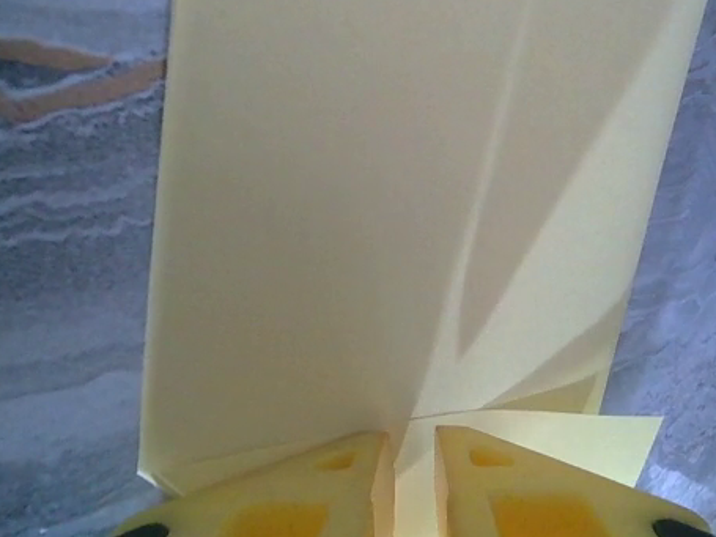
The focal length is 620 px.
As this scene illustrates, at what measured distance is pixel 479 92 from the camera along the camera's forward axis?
0.085 metres

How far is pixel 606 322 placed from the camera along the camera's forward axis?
127 millimetres

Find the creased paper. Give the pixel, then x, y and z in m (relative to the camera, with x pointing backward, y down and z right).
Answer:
(403, 134), at (-0.079, -0.017, 0.006)

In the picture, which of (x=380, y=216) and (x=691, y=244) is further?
(x=691, y=244)

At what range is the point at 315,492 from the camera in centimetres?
7.3

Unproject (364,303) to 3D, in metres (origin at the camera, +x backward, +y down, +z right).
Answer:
(-0.083, 0.005, 0.001)

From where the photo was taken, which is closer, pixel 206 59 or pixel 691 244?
pixel 206 59

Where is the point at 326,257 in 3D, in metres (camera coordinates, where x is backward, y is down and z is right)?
(-0.077, -0.001, -0.004)

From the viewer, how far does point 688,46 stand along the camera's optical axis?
11.7 centimetres

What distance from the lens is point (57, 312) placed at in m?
0.060

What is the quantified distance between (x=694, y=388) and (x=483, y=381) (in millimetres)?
99

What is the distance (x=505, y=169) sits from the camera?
0.093 metres

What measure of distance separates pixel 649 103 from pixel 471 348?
2.35 inches

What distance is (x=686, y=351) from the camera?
15.9 cm

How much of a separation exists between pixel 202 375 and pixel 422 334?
1.35 inches

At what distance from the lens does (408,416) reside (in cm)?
9.6

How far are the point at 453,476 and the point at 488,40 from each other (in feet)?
0.187

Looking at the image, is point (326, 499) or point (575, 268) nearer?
point (326, 499)
